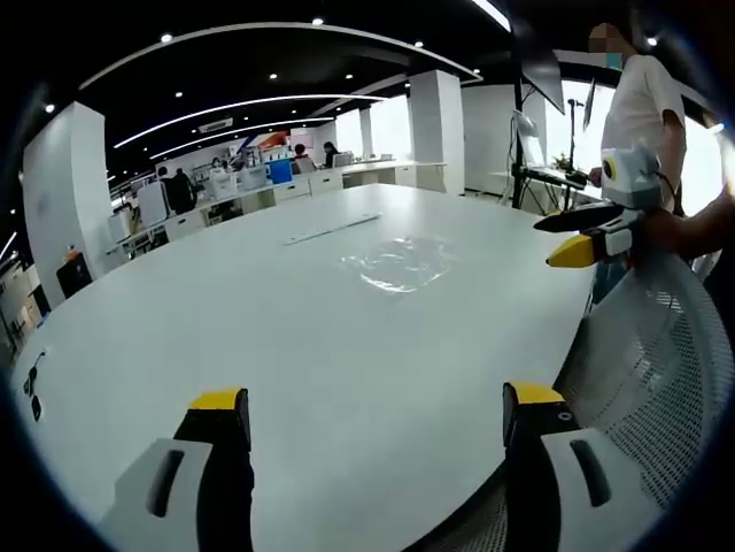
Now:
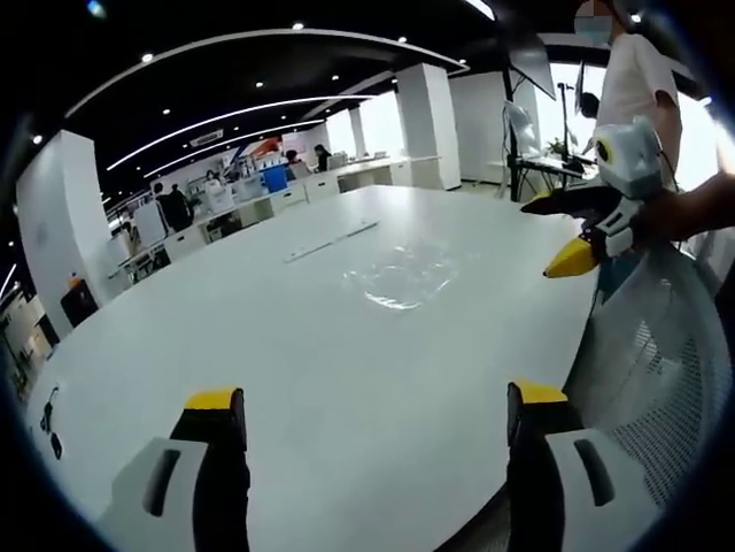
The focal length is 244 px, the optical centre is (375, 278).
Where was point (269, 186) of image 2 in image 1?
[273, 178]
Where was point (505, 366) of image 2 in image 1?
[499, 358]
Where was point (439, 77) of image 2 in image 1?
[451, 85]
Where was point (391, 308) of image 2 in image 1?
[386, 291]
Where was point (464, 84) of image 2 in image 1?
[476, 94]
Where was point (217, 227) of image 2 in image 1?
[219, 214]
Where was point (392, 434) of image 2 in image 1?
[379, 412]
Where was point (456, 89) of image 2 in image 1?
[468, 98]
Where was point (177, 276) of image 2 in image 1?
[175, 255]
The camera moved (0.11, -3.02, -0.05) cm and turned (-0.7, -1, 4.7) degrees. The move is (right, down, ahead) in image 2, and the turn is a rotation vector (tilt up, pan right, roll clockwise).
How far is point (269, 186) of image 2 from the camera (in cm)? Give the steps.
Same point in image 1: (273, 178)
Lens distortion: too large to triangulate
Depth: about 218.4 cm
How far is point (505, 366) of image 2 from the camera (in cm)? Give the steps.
Same point in image 1: (499, 358)
Lens distortion: too large to triangulate
Depth: about 23.6 cm
